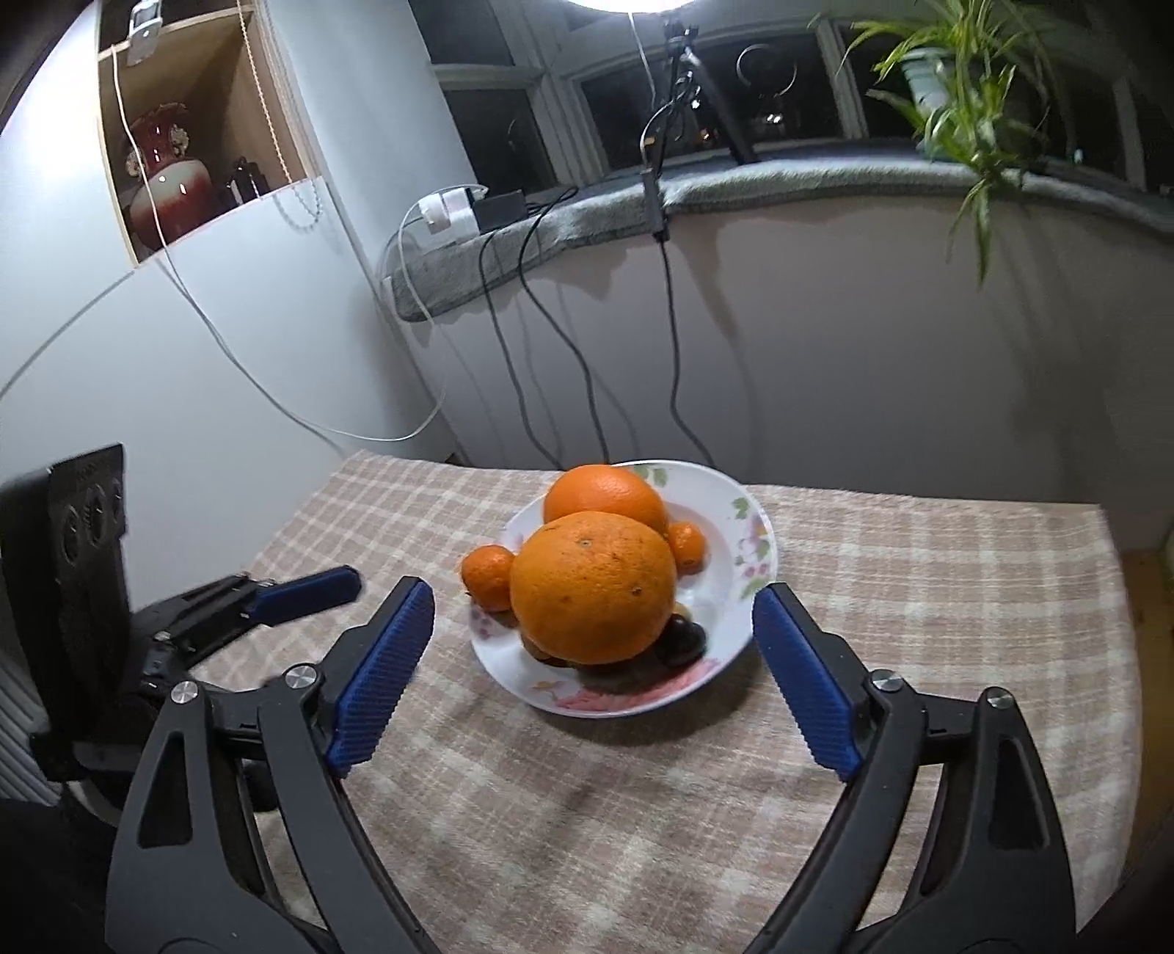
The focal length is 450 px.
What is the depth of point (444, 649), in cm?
27.2
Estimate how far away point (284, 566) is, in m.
0.41
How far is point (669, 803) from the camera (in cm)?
16.0
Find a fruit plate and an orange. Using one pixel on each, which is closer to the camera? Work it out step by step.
Fruit plate: at (743, 551), depth ≈ 23.3 cm
Orange: at (593, 581), depth ≈ 17.2 cm
Compare the depths: 17.2 < 23.3
Answer: orange
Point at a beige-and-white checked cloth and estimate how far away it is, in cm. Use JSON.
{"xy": [523, 829], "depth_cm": 16.2}
